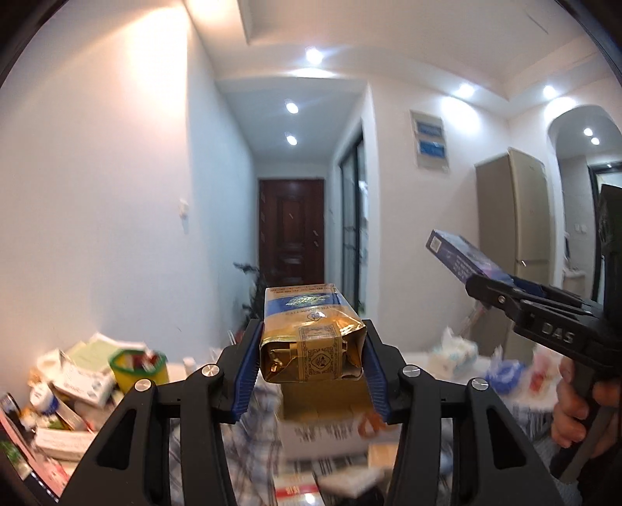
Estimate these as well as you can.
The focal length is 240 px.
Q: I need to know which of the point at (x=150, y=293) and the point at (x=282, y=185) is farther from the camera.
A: The point at (x=282, y=185)
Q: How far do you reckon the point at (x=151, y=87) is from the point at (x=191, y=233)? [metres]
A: 0.95 m
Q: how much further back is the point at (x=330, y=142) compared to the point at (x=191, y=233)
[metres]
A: 1.60 m
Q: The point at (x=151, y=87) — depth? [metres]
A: 0.67 m
